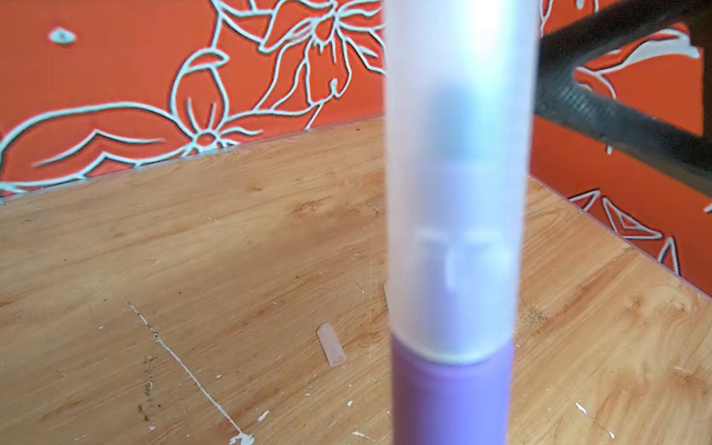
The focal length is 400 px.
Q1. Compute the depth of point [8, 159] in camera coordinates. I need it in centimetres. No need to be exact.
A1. 52 centimetres

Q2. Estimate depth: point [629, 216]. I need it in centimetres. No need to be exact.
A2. 60 centimetres

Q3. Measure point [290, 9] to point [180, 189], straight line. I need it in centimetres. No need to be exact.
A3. 27 centimetres

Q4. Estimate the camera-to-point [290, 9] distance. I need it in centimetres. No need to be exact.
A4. 61 centimetres

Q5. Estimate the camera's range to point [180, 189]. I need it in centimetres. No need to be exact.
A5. 54 centimetres

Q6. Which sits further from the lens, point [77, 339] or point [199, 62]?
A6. Point [199, 62]

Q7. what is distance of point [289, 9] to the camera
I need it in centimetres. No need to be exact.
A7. 61 centimetres

